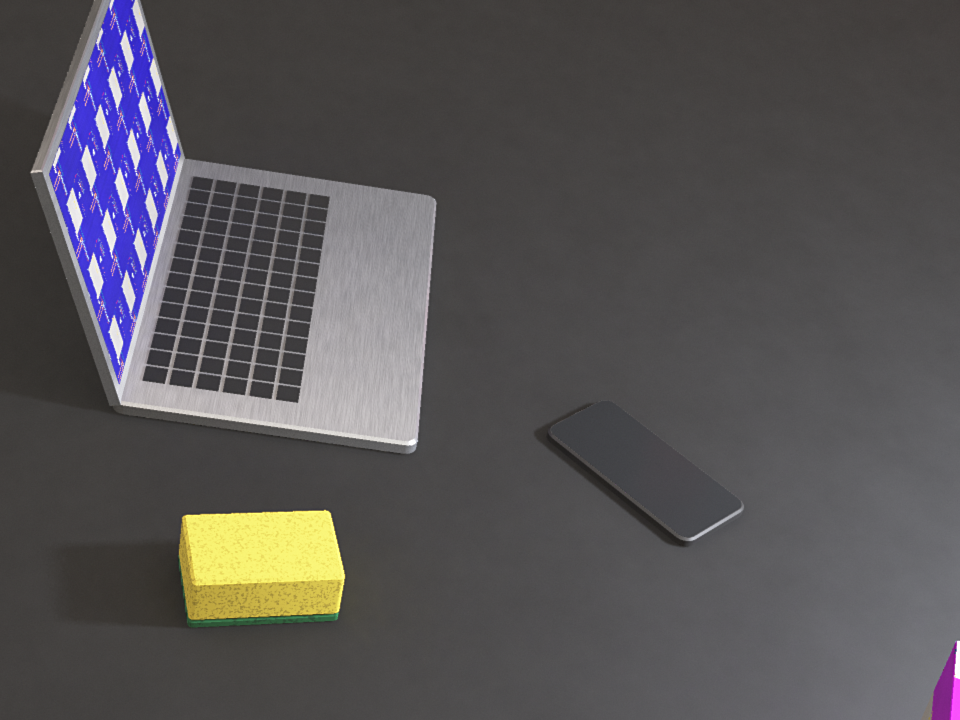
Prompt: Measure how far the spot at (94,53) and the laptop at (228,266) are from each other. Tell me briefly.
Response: Approximately 20 cm.

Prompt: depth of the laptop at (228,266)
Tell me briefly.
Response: It's roughly 155 cm from the lens.

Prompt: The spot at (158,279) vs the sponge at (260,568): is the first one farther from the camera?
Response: yes

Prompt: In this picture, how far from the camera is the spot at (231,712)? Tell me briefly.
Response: I'd estimate 123 cm.

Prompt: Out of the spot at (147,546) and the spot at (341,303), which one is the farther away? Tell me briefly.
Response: That would be the spot at (341,303).

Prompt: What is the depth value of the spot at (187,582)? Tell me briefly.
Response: The camera is 127 cm from the spot at (187,582).

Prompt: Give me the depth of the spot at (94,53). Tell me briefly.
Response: Close to 143 cm.

